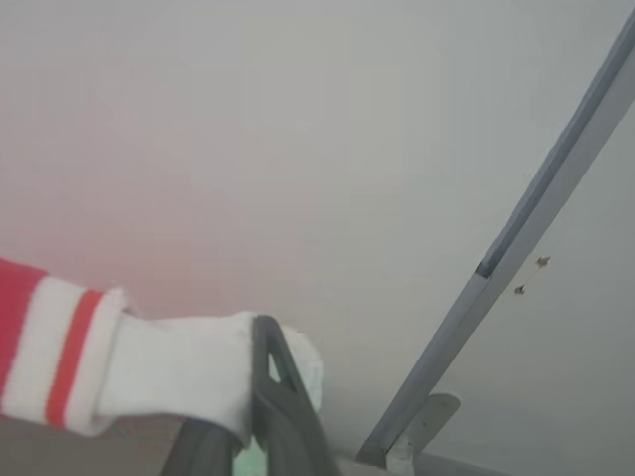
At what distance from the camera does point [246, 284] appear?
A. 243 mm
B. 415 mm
B
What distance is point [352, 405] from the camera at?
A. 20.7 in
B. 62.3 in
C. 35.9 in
A
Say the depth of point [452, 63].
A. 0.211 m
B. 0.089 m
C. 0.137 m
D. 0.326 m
D
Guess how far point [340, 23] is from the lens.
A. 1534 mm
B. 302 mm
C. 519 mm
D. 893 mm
B
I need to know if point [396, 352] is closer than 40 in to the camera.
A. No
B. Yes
B
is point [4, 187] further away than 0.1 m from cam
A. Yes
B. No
A
